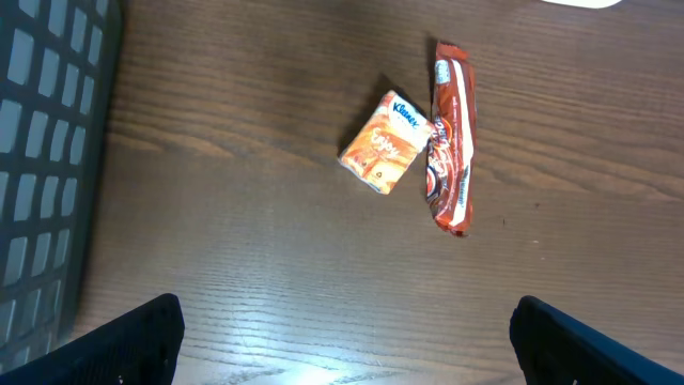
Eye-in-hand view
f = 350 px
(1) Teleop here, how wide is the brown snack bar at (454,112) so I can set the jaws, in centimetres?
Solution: around 3.8 centimetres
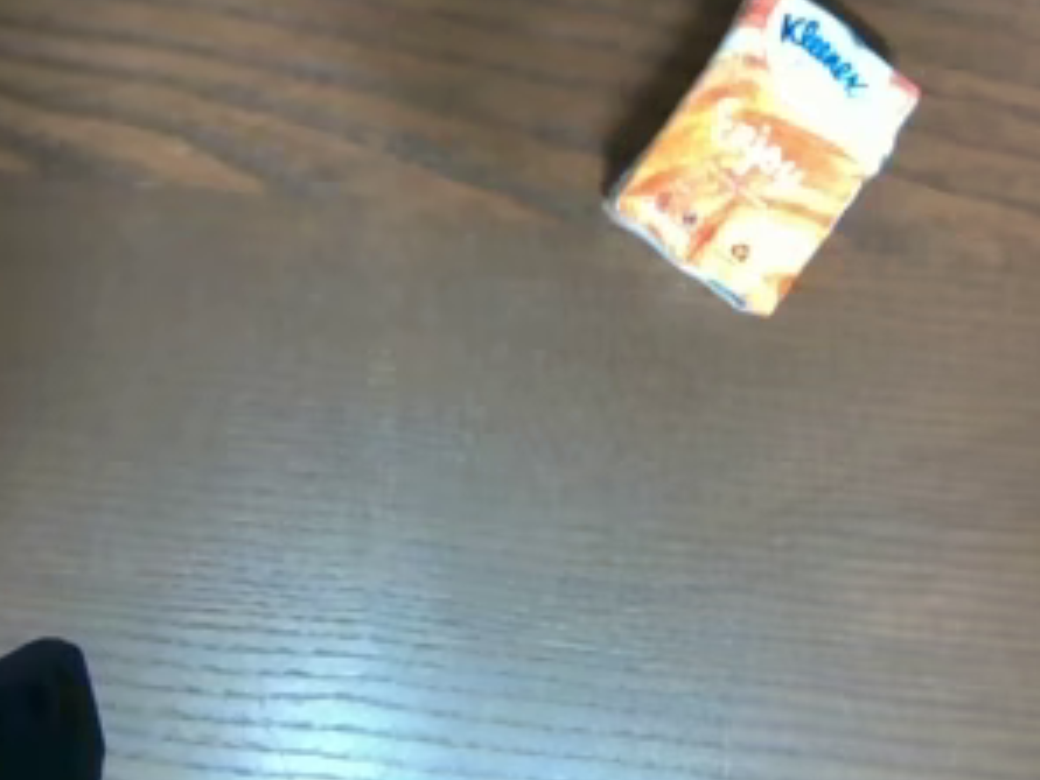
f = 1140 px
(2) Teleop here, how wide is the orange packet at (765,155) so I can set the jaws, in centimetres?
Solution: around 5.0 centimetres
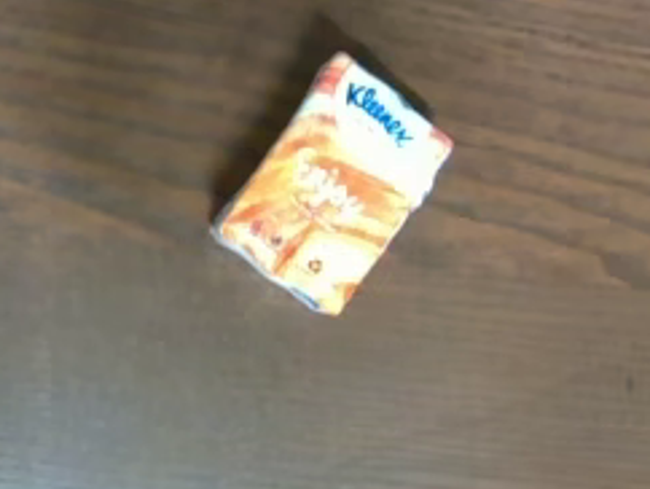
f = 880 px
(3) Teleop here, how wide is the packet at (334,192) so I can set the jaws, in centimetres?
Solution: around 5.0 centimetres
